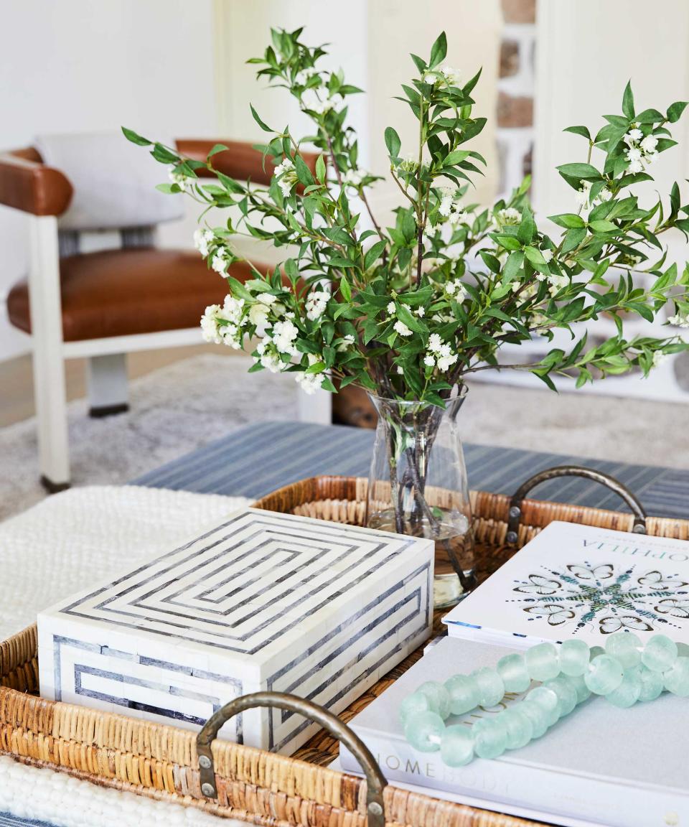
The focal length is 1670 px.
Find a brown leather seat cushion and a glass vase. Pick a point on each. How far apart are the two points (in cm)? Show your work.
Brown leather seat cushion: at (130, 292), depth ≈ 307.8 cm
Glass vase: at (424, 488), depth ≈ 141.9 cm
Difference across the image ≈ 54.6 cm
Depth difference = 307.8 − 141.9 = 165.9 cm
Distance = √(difference across the image² + depth difference²) = √(54.6² + 165.9²) = 174.7 cm
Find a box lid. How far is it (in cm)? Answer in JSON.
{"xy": [250, 588], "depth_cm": 125.7}
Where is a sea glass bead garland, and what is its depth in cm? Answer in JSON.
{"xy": [541, 701], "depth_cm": 112.5}
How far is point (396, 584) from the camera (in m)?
1.297
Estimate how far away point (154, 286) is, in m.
3.118
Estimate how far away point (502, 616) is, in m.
1.297
